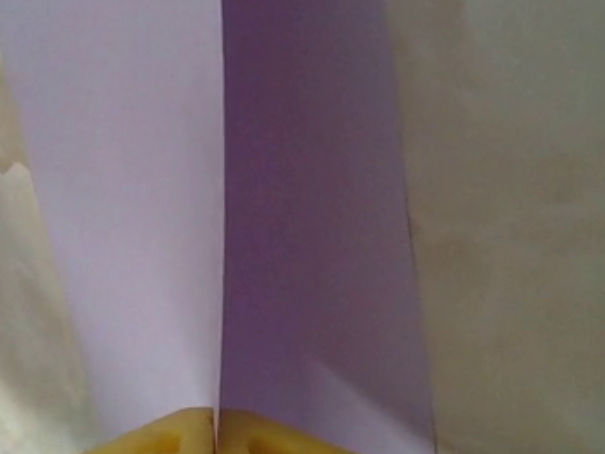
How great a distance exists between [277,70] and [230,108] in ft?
0.036

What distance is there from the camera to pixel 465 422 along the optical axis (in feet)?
0.304

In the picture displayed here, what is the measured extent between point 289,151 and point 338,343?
1.07 inches

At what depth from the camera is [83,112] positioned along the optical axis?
0.128m

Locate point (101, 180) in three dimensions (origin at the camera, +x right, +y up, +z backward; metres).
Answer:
(-0.039, 0.009, -0.133)

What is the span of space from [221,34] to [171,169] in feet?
0.094

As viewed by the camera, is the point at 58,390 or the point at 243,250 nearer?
the point at 243,250

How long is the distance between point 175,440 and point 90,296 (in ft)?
0.268

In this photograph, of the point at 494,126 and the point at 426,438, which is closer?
the point at 494,126

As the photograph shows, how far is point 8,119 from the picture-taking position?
155mm

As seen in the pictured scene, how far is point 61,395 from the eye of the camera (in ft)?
0.642

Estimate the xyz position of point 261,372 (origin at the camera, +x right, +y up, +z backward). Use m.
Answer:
(-0.007, -0.022, -0.110)

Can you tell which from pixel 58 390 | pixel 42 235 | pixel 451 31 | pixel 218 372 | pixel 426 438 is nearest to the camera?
pixel 451 31

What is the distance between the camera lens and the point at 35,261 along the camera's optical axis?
17.4 centimetres

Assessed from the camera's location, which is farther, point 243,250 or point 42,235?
point 42,235

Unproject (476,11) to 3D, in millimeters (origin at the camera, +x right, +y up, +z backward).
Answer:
(17, 21, -71)

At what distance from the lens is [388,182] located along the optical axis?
8.4 centimetres

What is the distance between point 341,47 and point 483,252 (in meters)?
0.028

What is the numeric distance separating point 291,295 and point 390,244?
0.019m

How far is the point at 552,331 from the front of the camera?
7.9 centimetres

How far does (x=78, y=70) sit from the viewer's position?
124 mm

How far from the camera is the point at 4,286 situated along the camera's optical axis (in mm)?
198

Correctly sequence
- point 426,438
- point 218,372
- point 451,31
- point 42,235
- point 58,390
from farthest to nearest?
1. point 58,390
2. point 42,235
3. point 218,372
4. point 426,438
5. point 451,31
